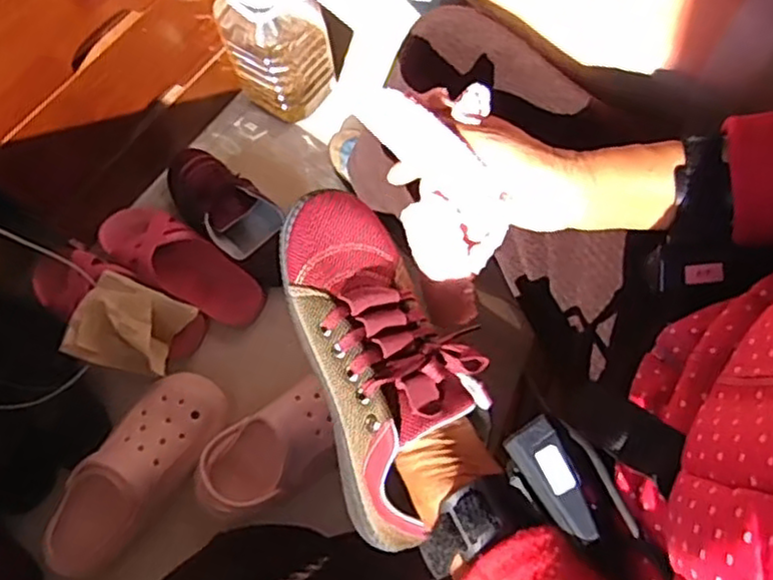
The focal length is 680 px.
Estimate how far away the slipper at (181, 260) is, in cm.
95.4
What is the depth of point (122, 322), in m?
0.842
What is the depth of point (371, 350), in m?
0.396
